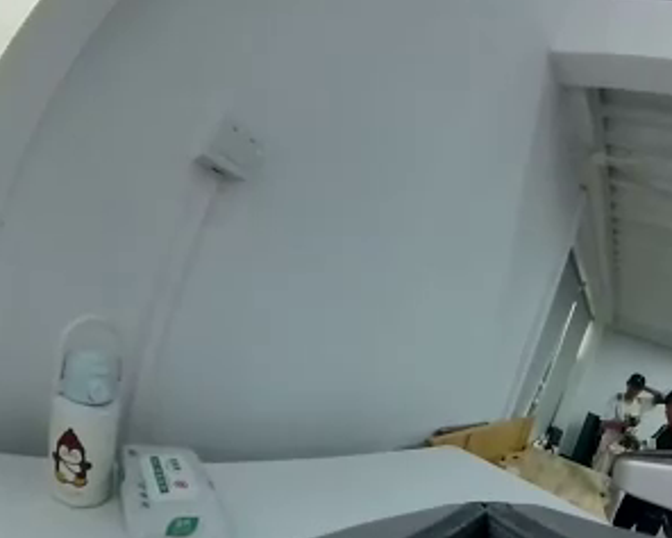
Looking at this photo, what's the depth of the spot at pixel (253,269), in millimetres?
679 millimetres
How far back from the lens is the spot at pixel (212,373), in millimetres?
654 millimetres
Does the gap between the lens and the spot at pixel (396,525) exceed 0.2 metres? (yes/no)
no
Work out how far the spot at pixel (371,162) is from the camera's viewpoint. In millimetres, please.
799 millimetres
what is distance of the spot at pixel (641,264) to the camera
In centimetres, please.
251.2 centimetres
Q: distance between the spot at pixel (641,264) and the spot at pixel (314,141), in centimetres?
347.0 centimetres
